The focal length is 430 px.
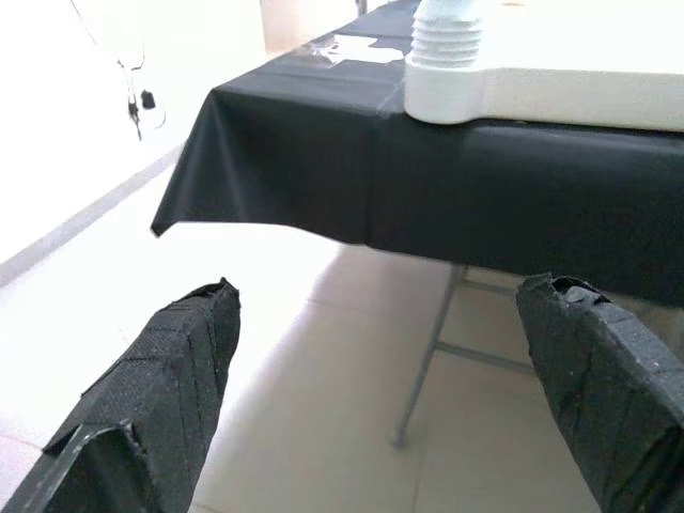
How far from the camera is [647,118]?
11.66 inches

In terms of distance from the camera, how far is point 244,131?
1.266 feet

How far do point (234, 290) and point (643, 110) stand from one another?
1.051 ft

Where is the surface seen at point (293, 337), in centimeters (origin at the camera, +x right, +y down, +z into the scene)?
(-12.4, 21.4, 110.0)

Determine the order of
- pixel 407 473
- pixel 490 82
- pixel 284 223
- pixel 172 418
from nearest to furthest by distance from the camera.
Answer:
pixel 172 418 → pixel 490 82 → pixel 284 223 → pixel 407 473

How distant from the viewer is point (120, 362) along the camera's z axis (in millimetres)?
69

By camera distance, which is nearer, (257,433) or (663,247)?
(663,247)

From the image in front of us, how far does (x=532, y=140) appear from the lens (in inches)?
12.01

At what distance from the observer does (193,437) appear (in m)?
0.076

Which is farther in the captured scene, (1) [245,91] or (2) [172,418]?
(1) [245,91]

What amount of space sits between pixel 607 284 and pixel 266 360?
0.845 meters

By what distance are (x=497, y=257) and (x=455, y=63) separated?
14.9cm

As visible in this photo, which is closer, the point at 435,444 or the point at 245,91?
the point at 245,91

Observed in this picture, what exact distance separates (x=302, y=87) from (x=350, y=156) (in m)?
0.084

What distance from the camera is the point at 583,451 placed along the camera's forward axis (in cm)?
7.7

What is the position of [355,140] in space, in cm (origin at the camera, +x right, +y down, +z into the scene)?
(1.1, -9.2, 35.3)

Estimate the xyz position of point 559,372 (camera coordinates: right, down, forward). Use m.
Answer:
(0.042, 0.023, 0.084)

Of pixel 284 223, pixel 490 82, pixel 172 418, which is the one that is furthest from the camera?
pixel 284 223

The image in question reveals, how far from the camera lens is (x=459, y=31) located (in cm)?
27.8

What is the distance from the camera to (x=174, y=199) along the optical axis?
1.168ft

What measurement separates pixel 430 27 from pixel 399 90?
0.323 ft

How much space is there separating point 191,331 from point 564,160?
0.301m

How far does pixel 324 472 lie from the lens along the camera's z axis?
819 millimetres
